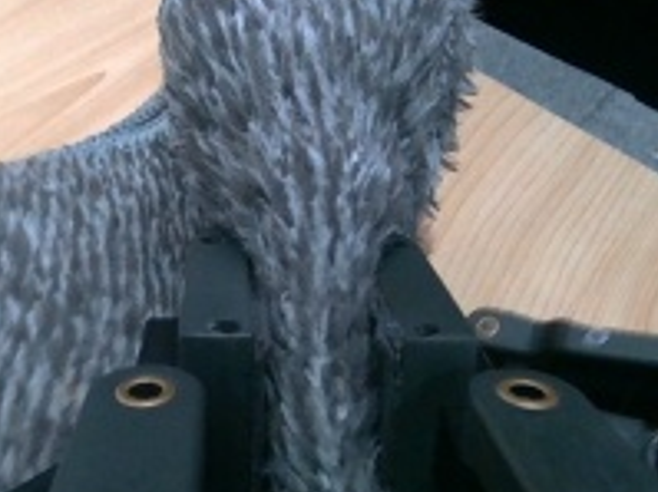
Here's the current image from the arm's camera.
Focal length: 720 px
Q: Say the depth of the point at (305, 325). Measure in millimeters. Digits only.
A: 91
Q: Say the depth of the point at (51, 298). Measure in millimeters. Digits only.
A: 122
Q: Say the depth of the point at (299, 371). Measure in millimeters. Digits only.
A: 89
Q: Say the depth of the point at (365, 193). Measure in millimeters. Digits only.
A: 100
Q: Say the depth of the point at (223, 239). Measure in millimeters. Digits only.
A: 105
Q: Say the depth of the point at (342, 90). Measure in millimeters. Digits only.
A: 106
